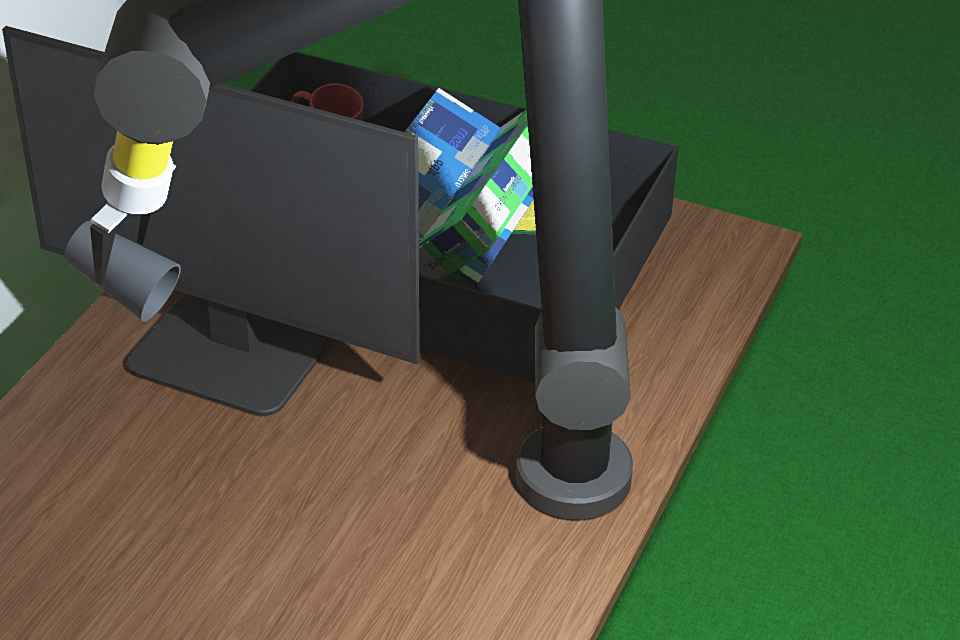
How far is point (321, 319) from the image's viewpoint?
2.264 m

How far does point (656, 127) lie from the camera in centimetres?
406.9

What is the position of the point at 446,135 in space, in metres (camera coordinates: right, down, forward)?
(-0.046, -0.252, 2.534)

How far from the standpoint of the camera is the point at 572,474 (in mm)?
2163

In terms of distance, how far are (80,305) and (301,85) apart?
1.555 ft

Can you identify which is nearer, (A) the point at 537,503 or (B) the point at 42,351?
(A) the point at 537,503

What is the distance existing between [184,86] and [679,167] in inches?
91.68

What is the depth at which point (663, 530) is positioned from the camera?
3.161 meters

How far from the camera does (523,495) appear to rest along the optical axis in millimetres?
2196

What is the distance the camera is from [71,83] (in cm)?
219.3

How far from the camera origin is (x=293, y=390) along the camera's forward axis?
7.629 feet

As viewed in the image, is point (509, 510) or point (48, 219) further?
point (48, 219)

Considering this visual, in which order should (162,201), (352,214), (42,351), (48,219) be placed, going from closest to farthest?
(162,201)
(352,214)
(48,219)
(42,351)

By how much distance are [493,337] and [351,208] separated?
0.995 ft

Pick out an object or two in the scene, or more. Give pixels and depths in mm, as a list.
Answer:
- monitor [239, 226]: 2224 mm

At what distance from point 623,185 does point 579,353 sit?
2.074 ft

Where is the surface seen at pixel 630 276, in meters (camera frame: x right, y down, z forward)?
(0.201, -0.058, 2.477)

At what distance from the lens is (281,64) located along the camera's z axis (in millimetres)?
2696
